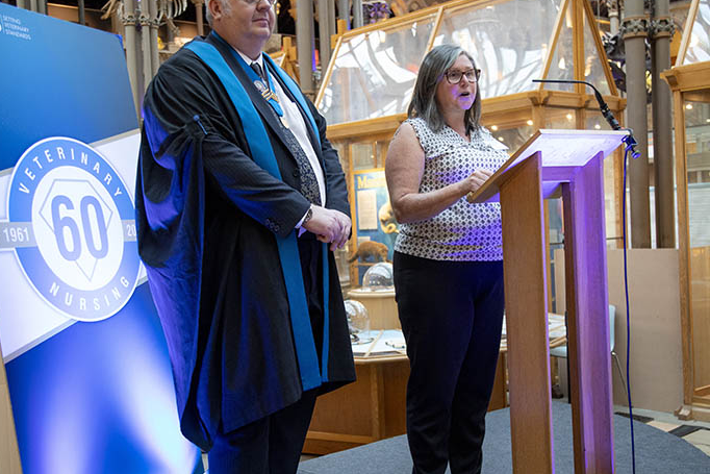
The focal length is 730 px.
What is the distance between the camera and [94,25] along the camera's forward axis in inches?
871

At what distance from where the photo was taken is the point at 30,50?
2104 millimetres

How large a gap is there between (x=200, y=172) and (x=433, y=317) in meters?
0.81

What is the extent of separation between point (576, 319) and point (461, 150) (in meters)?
0.62

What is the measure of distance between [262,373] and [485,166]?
973mm

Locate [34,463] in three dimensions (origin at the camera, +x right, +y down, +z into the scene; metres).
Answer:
(-0.83, 0.58, 1.89)

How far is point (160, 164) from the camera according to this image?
6.14 feet

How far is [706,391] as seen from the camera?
466cm

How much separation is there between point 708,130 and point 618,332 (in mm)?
1412

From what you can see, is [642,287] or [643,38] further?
[643,38]

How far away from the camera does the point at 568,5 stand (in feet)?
19.2

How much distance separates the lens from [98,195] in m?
2.25

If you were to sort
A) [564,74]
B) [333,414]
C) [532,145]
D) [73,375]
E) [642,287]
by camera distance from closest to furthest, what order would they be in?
[532,145]
[73,375]
[333,414]
[642,287]
[564,74]

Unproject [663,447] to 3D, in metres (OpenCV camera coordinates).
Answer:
(1.24, 0.85, 2.95)

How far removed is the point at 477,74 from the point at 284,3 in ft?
86.6

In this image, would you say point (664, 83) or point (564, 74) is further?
point (664, 83)

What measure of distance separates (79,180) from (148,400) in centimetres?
71

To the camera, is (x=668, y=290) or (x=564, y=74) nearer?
(x=668, y=290)

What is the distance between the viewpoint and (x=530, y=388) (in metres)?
1.85

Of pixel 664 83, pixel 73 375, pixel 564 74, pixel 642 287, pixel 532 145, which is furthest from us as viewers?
pixel 664 83

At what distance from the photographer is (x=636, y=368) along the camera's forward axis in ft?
16.1

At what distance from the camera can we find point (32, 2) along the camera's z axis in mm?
17114

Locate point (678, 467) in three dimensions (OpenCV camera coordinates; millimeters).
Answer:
(1199, 853, 2714)
